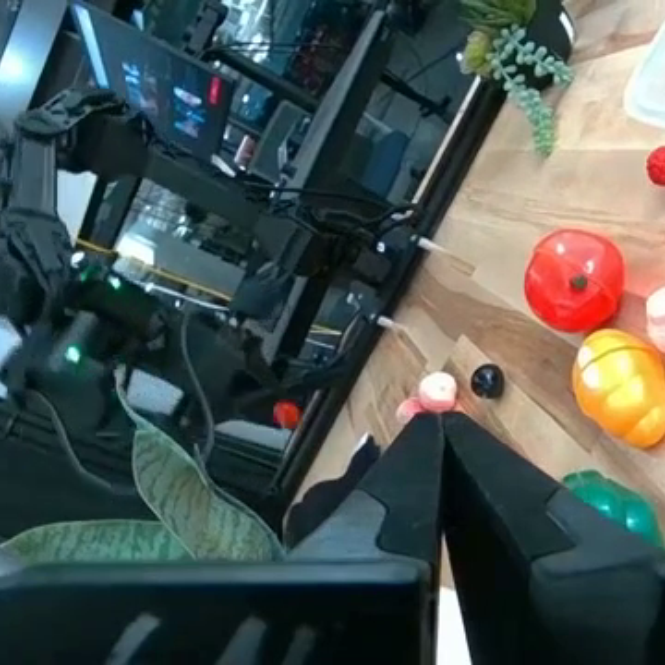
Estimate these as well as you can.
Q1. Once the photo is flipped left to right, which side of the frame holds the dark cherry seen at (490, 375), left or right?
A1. left

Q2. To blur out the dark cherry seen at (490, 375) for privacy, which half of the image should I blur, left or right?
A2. right

